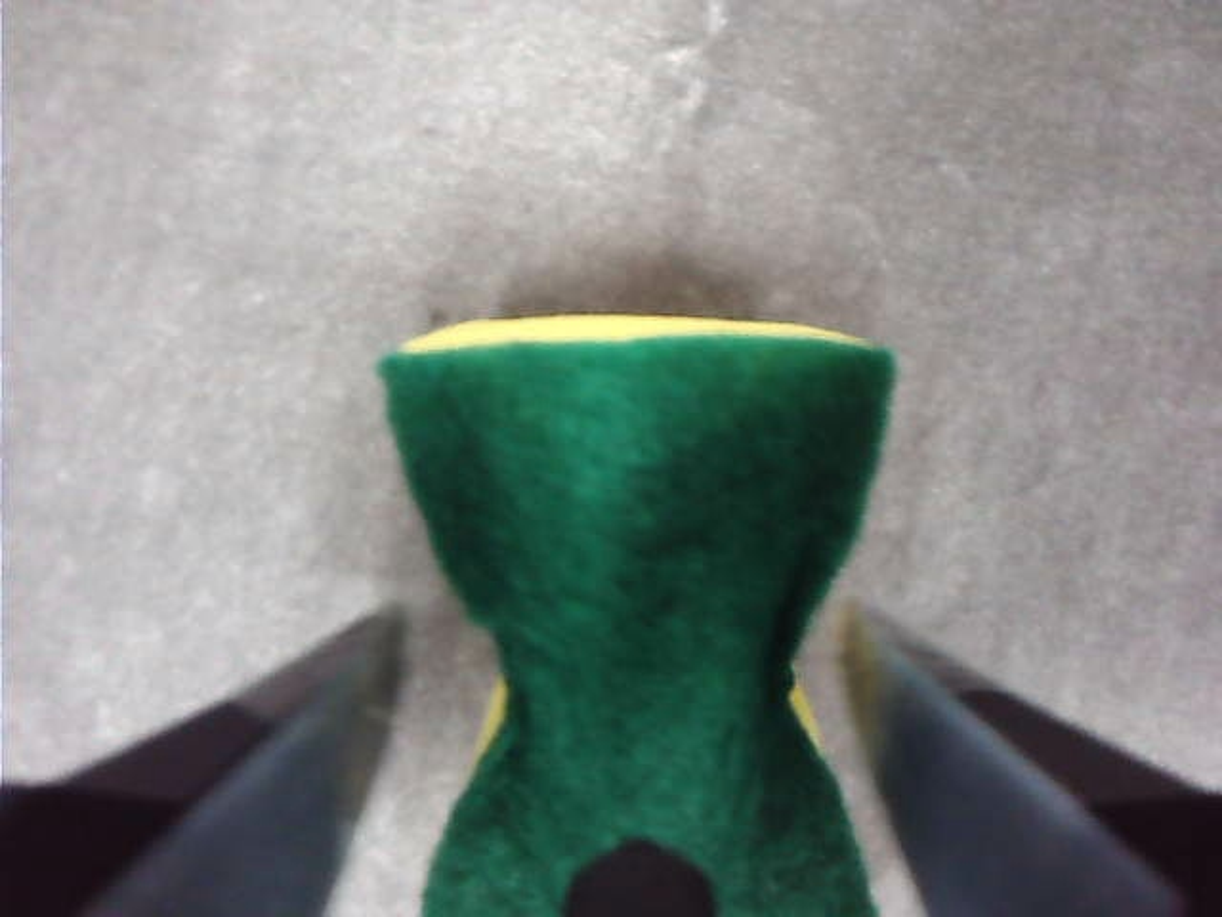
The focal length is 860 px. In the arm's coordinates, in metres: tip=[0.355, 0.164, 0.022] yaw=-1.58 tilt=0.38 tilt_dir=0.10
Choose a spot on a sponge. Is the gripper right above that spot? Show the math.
Sponge: at (640, 480)
Spot straight below the gripper: (625, 622)
Gap right in the image ≈ 0.003 m
Gap up in the image ≈ 0.023 m
Image right, in the arm's axes = (cos(yaw), sin(yaw)) = (cos(-1.58), sin(-1.58)) = (-0.009, -1.000)
Image up, in the arm's axes = (-sin(yaw), cos(yaw)) = (1.000, -0.009)
Move = gap right * image right + gap up * image up = 0.003 * (-0.009, -1.000) + 0.023 * (1.000, -0.009) = (0.023, -0.003) m
Goal = tip + move = (0.355, 0.164) + (0.023, -0.003) = (0.378, 0.161) m
Distance to move = sqrt(0.023^2 + (-0.003)^2) = 0.023 m
Lined up (within 0.02 m)? 0.023 >= 0.02, so no
